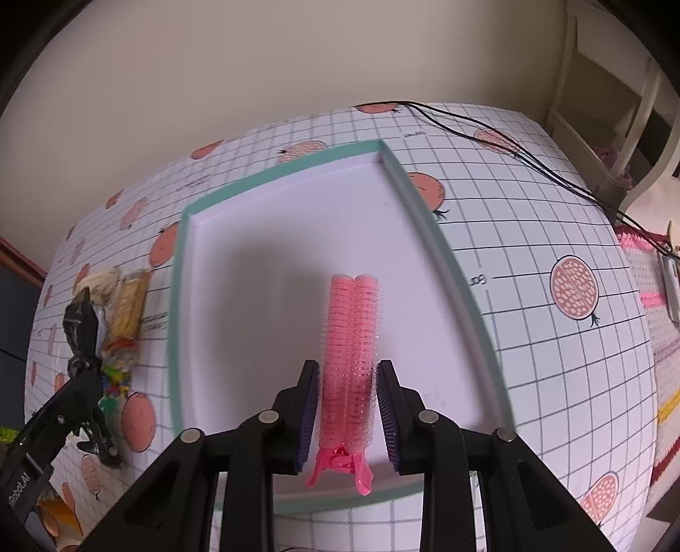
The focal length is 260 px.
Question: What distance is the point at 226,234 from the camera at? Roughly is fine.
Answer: That's 25 centimetres.

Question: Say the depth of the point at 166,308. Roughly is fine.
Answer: I'd estimate 23 centimetres.

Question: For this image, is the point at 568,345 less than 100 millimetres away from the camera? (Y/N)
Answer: N.

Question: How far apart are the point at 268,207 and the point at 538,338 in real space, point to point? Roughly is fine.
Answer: I'd say 28 centimetres.

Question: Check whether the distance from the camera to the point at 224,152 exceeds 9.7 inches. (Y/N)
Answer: Y.

